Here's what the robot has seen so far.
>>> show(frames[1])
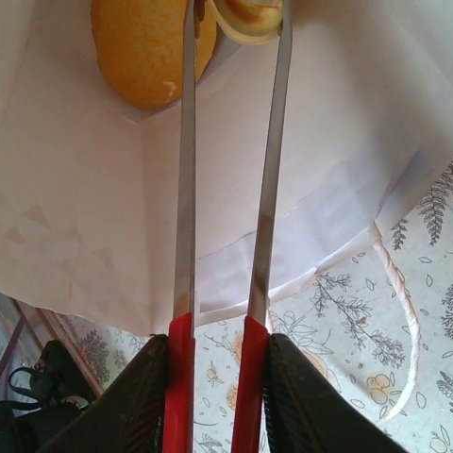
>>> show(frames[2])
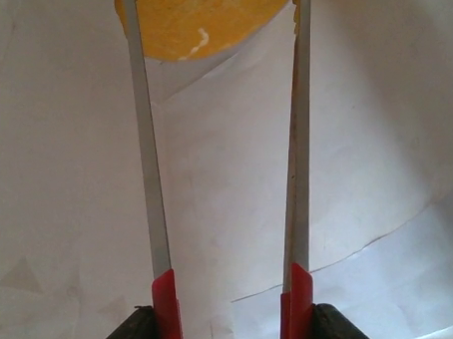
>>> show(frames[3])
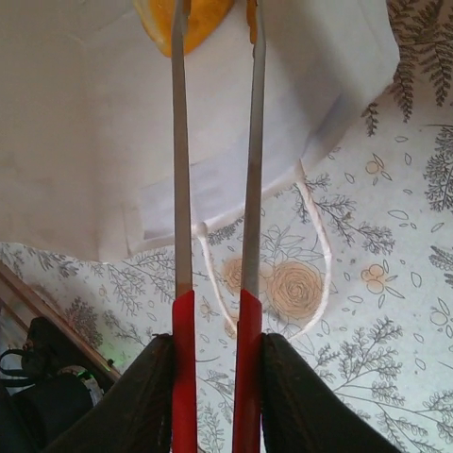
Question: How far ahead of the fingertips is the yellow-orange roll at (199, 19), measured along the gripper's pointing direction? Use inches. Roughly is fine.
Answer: 8 inches

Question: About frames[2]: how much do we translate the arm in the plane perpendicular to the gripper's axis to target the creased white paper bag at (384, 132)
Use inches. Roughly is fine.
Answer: 3 inches to the right and 0 inches up

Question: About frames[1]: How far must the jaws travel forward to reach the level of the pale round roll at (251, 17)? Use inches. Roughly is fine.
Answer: 4 inches

